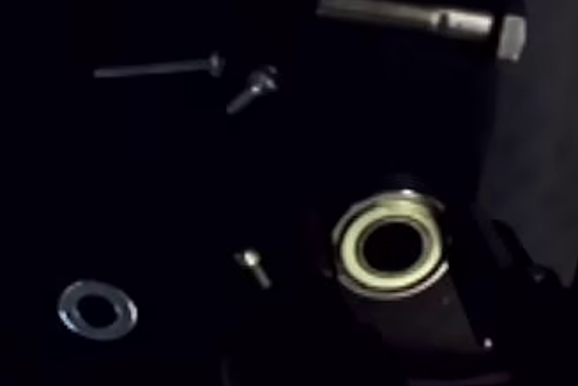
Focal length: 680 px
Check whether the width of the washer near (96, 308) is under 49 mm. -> yes
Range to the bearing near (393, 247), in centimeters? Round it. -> 18 cm
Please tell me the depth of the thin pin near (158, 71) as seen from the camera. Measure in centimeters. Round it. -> 16 cm
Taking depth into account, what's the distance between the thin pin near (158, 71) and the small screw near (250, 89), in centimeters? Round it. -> 2 cm
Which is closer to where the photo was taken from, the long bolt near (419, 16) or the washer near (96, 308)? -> the long bolt
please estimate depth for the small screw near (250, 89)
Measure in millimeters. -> 158 mm
